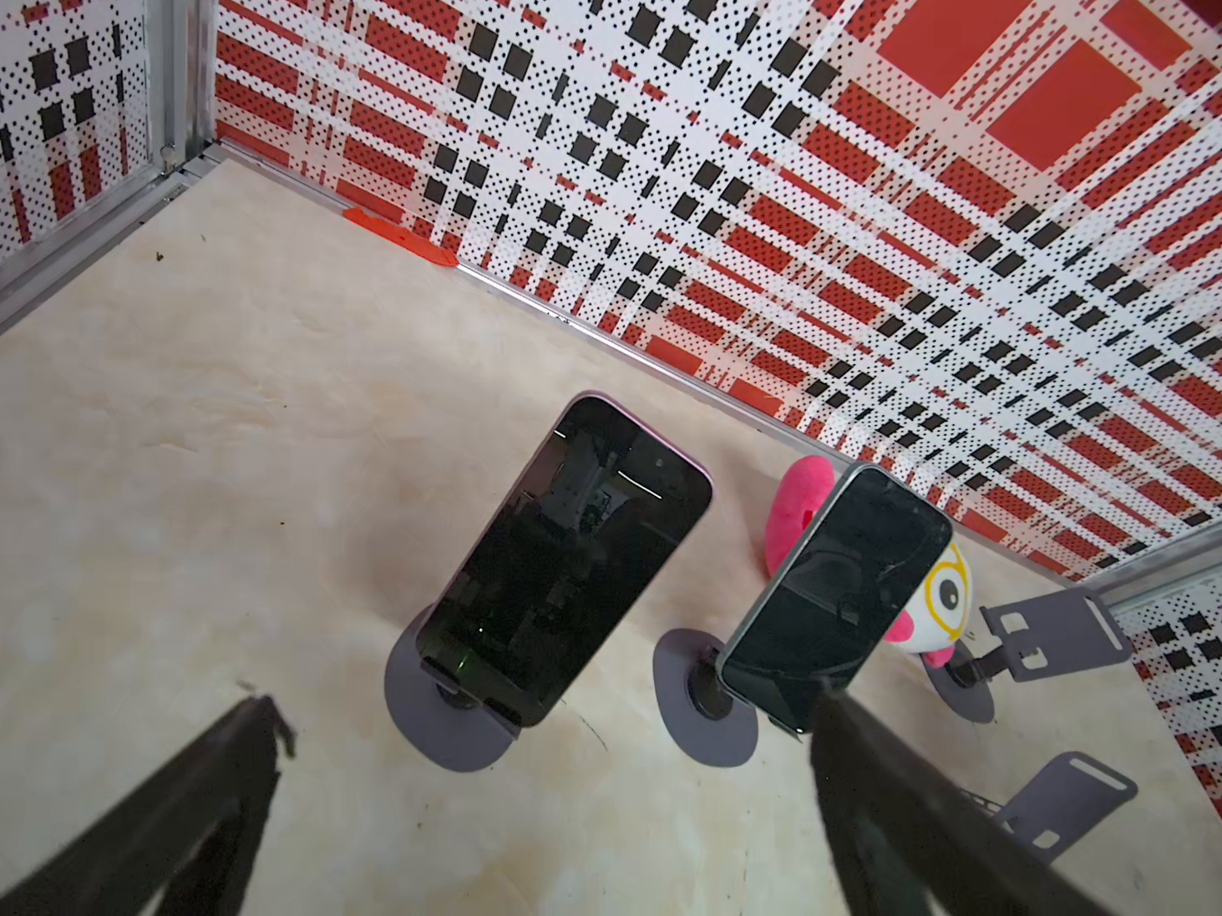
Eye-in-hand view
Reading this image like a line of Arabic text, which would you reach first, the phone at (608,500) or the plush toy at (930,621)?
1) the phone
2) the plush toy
2) the plush toy
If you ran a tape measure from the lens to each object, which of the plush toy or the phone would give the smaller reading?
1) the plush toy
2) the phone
2) the phone
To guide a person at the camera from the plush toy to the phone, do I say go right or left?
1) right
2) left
2) left
